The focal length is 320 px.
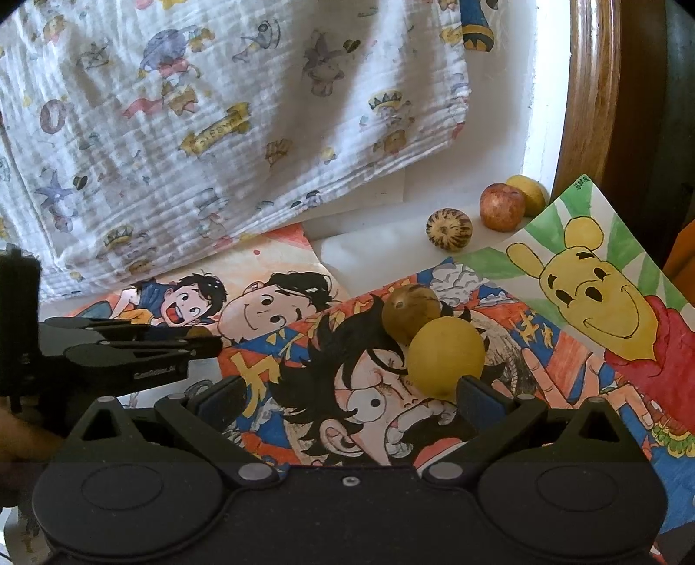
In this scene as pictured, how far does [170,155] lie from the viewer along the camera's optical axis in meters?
0.24

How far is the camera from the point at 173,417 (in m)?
0.07

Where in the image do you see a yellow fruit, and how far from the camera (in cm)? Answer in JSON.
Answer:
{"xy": [531, 194], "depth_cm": 38.5}

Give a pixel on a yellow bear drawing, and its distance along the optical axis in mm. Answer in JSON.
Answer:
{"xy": [608, 296], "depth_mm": 285}

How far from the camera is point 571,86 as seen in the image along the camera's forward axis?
28.1 centimetres

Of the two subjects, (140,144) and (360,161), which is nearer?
(140,144)

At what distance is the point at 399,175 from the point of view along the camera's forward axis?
0.38 metres

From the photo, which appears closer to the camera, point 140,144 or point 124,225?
point 140,144

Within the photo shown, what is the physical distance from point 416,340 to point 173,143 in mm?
263

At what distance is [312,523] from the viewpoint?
0.142ft

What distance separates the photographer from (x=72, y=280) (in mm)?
264

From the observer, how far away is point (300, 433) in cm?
21.2

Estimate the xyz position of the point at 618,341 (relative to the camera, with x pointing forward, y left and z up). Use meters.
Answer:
(0.240, -0.266, -0.041)

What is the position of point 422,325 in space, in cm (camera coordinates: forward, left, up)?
(24.1, -5.4, -1.9)

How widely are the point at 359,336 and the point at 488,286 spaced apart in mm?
135

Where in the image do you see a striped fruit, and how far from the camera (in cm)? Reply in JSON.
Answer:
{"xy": [448, 229], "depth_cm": 33.7}

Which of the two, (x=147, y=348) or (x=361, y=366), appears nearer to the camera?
(x=147, y=348)

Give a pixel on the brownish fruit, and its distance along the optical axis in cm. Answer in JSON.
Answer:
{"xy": [412, 312], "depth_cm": 24.4}

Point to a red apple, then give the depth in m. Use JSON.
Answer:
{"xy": [502, 212], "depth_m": 0.365}

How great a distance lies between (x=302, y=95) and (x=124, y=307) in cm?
30.1

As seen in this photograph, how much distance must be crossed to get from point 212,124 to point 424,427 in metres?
0.30

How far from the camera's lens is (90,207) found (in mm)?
231

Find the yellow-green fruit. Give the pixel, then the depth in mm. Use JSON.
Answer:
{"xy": [446, 357], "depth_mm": 203}
